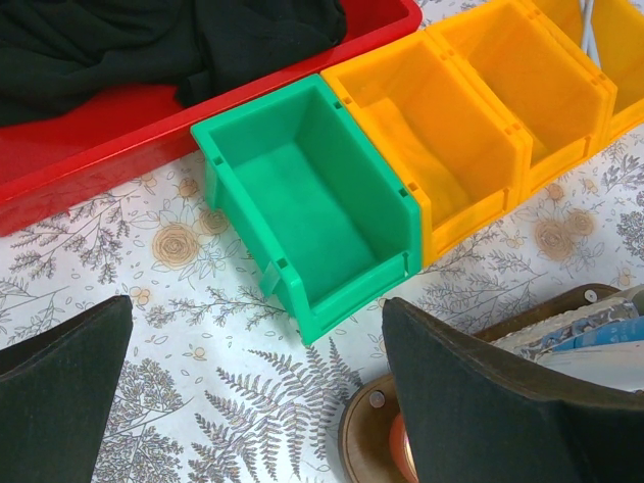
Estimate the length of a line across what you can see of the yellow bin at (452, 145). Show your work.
Physical size ≈ 17.9 cm
Edges: (392, 43), (488, 222)
Size in pixels = √((488 − 392)² + (222 − 43)²) = 203 px
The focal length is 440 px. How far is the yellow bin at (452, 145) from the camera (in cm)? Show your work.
Distance from the camera = focal length × physical size / size in pixels = 440 × 17.9 / 203 = 38.8 cm
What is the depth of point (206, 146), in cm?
32.0
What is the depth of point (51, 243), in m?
0.36
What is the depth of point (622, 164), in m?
0.47
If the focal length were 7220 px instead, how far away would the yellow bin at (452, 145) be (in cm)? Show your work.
Distance from the camera = focal length × physical size / size in pixels = 7220 × 17.9 / 203 = 636.6 cm
